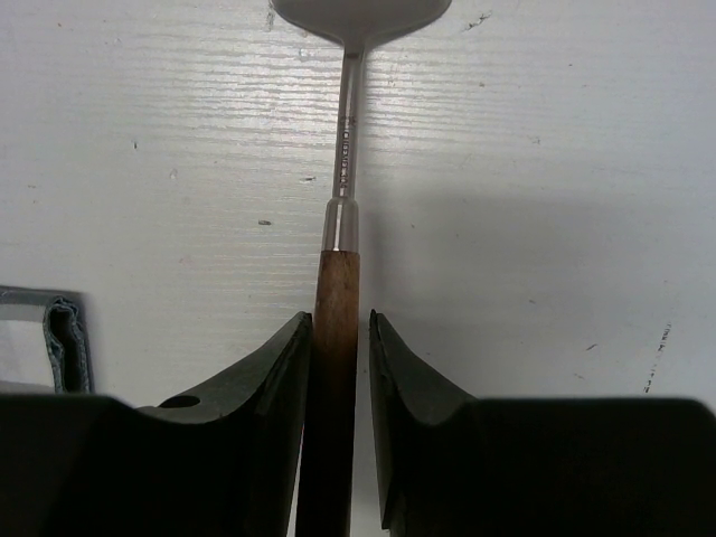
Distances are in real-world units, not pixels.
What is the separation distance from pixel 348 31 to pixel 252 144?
4.7 centimetres

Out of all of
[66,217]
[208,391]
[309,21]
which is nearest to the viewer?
[208,391]

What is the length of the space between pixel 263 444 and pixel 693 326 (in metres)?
0.15

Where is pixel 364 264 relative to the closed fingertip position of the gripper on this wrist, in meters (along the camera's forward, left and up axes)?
(0.002, -0.008, 0.020)

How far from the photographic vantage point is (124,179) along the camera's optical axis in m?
0.15

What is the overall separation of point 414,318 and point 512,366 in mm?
39

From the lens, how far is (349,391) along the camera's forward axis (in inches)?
4.47

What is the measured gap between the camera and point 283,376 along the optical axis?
0.314 feet

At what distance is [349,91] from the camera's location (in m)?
0.14

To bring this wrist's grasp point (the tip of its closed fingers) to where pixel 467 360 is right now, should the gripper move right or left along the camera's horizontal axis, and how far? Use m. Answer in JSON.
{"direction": "right", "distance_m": 0.045}

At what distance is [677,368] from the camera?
0.494 feet

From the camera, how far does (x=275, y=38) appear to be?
0.14m

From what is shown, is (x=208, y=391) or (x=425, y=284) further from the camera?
(x=425, y=284)

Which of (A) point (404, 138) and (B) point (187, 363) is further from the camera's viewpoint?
(B) point (187, 363)

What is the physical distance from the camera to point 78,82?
145 mm

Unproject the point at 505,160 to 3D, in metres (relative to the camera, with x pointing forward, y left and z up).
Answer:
(0.140, -0.047, 0.037)

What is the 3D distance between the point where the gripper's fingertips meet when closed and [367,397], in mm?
33

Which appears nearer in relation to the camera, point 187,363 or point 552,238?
point 552,238

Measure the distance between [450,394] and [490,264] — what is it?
0.08 m

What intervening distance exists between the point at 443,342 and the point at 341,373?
0.06 m

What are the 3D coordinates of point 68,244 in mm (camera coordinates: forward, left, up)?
(159, 106, 11)

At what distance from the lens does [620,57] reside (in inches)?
5.15

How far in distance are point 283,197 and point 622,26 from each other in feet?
0.38

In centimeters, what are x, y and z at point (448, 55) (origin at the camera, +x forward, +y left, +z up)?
(13.5, -2.8, 6.8)

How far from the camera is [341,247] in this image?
4.79 inches

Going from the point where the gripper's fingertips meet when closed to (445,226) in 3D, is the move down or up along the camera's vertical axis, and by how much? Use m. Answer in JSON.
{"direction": "up", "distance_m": 0.033}

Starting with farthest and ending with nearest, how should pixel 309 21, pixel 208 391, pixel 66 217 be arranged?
pixel 66 217, pixel 309 21, pixel 208 391
